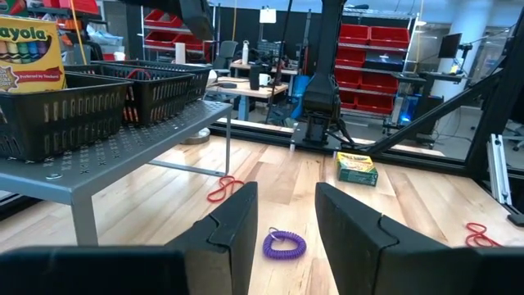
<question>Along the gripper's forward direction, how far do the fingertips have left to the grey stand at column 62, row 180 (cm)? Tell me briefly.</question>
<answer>Around 6.1 cm forward.</answer>
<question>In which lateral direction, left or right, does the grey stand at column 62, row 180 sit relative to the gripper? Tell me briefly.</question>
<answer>Hmm, left.</answer>
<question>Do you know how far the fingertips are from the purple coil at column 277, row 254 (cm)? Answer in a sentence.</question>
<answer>I'd put it at 23.1 cm.</answer>
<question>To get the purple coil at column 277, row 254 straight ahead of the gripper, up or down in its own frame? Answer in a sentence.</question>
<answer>In the gripper's own frame, pointing straight at the purple coil at column 277, row 254 requires the gripper to move down.</answer>
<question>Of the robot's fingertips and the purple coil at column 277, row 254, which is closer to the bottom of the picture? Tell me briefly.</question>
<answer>The purple coil at column 277, row 254 is closer to the bottom edge than the robot's fingertips.</answer>
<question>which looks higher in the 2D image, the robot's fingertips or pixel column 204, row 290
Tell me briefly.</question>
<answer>In the 2D image, the robot's fingertips appear higher than pixel column 204, row 290.</answer>
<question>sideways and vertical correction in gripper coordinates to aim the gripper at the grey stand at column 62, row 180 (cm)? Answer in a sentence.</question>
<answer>The sideways and vertical offset from the gripper's axis to the grey stand at column 62, row 180 is 14.6 cm to the left and 2.4 cm down.</answer>
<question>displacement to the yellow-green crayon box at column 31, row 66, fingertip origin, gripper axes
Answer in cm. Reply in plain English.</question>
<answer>About 21.2 cm to the left, 4.5 cm up and 14.0 cm forward.</answer>
